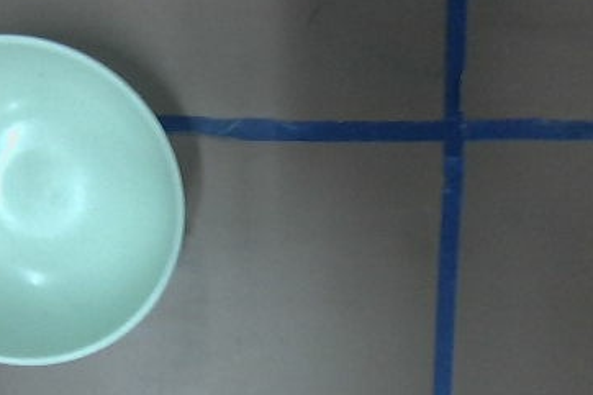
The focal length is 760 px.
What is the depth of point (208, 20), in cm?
35.6
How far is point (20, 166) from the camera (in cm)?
35.7
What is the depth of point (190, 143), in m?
0.367
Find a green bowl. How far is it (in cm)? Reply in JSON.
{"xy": [18, 202], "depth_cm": 36.0}
